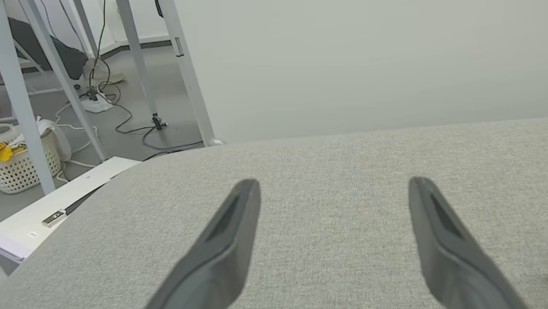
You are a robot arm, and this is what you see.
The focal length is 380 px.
- distance from pixel (x=325, y=66) to pixel (x=114, y=88)?
Options: 76 inches | 41 inches
- 76 inches
- Taking depth into account, what's the distance between pixel (x=516, y=270) and pixel (x=524, y=57)?
Options: 17 inches | 11 inches
- 17 inches
- Given pixel (x=516, y=270) and pixel (x=325, y=66), return the one closer to the camera.
Options: pixel (x=516, y=270) | pixel (x=325, y=66)
- pixel (x=516, y=270)
- Which object lies further away from the lens, pixel (x=535, y=139) or pixel (x=114, y=88)?
Options: pixel (x=535, y=139) | pixel (x=114, y=88)
- pixel (x=114, y=88)
- closer one? pixel (x=393, y=238) / pixel (x=481, y=11)
Options: pixel (x=481, y=11) | pixel (x=393, y=238)
- pixel (x=393, y=238)
- Need depth of pixel (x=524, y=57) from the camera.
Options: 11 inches | 20 inches
- 20 inches
